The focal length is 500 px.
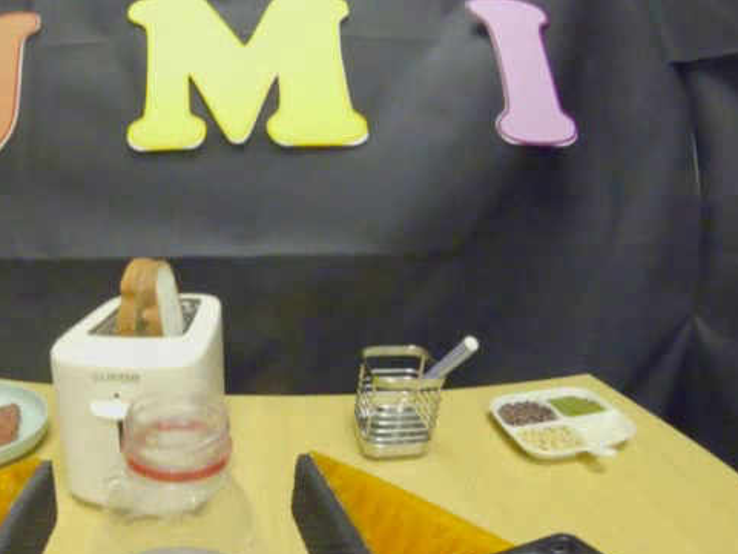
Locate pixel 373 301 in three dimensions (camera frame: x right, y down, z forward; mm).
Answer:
(7, 39, 706)

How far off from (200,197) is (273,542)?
50.4 centimetres

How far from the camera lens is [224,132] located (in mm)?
649

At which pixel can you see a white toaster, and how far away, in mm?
(131, 378), 314 mm

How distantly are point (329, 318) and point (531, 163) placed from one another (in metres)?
0.414

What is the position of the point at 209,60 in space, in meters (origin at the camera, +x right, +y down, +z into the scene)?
(-0.205, -0.362, 0.641)

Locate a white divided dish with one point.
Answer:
[557,421]

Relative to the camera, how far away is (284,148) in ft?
2.178

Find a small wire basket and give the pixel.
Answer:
[398, 402]

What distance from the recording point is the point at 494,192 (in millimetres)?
732

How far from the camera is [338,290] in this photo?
691 millimetres

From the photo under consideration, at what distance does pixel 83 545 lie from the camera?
280 millimetres

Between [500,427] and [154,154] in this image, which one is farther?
[154,154]

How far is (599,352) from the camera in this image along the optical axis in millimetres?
810

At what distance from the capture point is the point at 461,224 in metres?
0.723

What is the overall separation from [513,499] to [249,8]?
2.574 ft

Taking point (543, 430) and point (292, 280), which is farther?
point (292, 280)

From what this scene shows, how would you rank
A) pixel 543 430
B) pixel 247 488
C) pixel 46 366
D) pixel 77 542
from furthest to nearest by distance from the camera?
pixel 46 366 → pixel 543 430 → pixel 247 488 → pixel 77 542

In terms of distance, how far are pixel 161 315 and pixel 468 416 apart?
1.209ft

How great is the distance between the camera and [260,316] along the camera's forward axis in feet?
2.203
